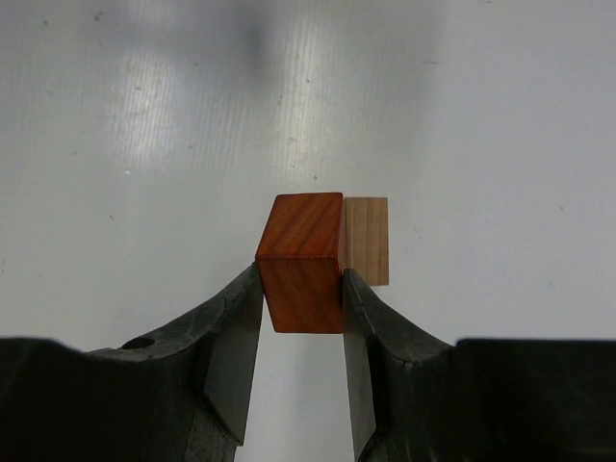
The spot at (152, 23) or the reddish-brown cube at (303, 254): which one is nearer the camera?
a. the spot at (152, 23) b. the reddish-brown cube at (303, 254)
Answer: b. the reddish-brown cube at (303, 254)
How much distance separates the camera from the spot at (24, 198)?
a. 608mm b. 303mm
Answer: b. 303mm
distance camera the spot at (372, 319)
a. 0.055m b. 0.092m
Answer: b. 0.092m
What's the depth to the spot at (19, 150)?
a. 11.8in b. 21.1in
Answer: a. 11.8in
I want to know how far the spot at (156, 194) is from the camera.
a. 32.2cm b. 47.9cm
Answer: a. 32.2cm
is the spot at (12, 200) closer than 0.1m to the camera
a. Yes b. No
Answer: b. No
